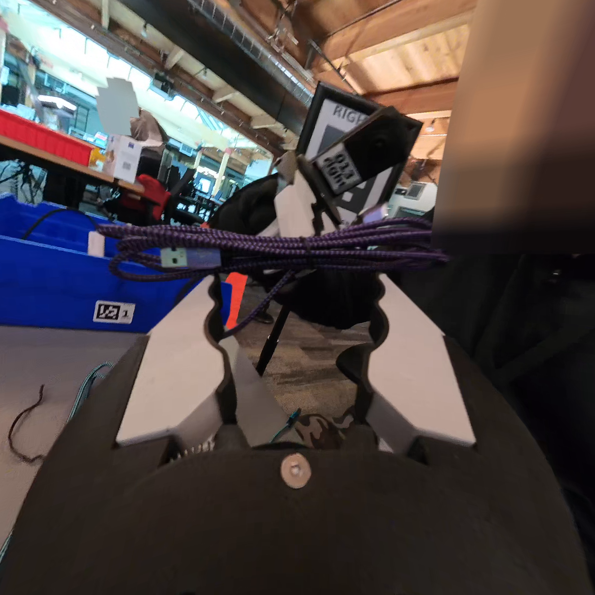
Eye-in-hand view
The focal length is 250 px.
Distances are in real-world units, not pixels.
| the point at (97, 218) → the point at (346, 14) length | 434.8 centimeters |
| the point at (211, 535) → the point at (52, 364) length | 31.5 centimeters |
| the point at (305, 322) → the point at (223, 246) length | 276.7 centimeters |
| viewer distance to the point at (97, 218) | 42.2 centimeters |
